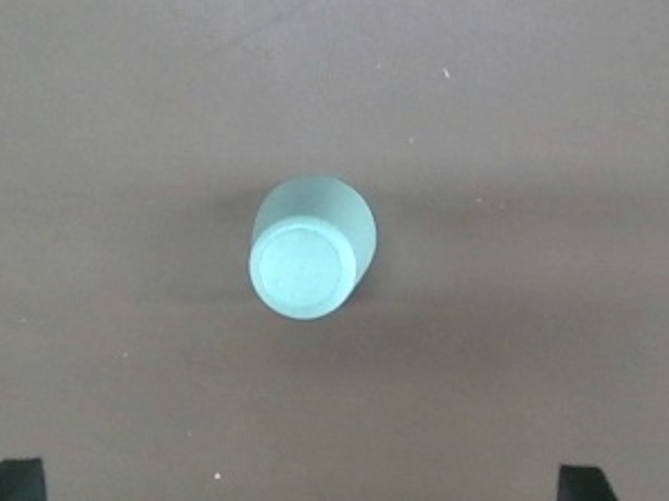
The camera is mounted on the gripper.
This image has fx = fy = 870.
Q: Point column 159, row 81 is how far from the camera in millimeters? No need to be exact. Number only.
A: 524
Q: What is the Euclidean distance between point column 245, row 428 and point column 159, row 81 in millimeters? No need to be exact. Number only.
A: 228
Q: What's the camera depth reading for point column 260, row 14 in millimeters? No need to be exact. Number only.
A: 511
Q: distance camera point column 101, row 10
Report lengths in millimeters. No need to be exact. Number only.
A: 516
